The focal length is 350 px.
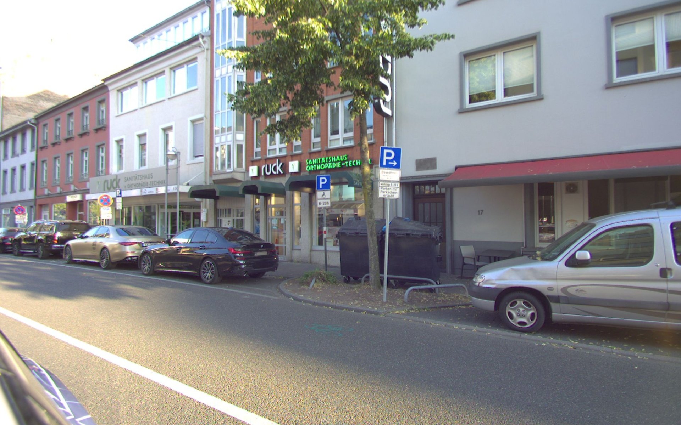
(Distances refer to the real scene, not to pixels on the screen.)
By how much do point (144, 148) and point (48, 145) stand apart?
1303cm

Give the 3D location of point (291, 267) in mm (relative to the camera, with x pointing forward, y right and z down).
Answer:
(12151, -1512, 1881)

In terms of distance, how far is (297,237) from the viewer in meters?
13.6

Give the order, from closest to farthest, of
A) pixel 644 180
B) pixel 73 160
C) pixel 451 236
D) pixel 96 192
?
pixel 644 180 → pixel 451 236 → pixel 96 192 → pixel 73 160

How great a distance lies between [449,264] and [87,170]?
78.7 ft

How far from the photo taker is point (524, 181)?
7.44 m

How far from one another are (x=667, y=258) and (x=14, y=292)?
11.4 m

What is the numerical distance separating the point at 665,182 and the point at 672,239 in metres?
4.71

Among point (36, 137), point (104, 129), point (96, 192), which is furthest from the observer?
point (36, 137)

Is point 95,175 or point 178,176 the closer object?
point 178,176

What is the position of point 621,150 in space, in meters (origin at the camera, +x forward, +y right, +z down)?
(7.92, 6.40, -1.32)

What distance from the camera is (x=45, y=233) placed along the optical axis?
15965mm

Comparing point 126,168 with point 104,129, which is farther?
point 104,129

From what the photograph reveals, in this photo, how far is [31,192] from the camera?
1124 inches

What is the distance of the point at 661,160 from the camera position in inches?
259

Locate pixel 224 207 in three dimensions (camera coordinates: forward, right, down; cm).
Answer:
(1561, -488, -19)

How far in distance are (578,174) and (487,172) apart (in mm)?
2037

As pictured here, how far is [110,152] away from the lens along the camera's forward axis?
70.2 feet

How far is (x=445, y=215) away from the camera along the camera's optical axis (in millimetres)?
10463

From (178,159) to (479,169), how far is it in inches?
450

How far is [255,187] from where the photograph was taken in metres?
13.2

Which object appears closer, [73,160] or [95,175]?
[95,175]

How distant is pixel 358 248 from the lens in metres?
8.67
